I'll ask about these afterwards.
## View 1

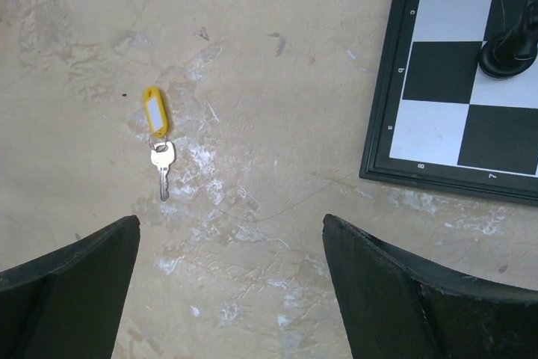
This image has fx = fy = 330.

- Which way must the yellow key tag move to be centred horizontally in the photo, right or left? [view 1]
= right
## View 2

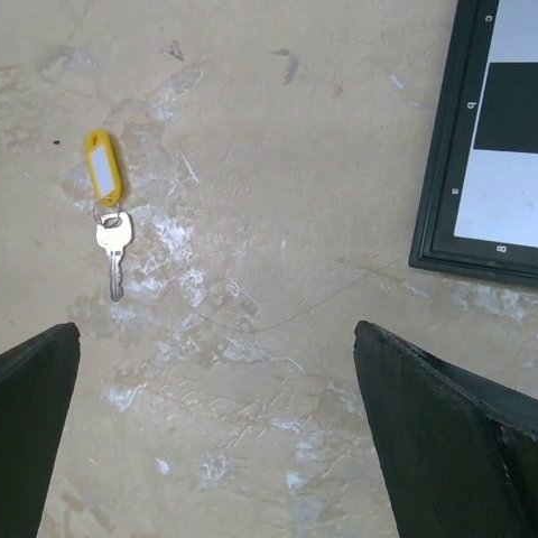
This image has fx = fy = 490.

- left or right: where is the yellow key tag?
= left
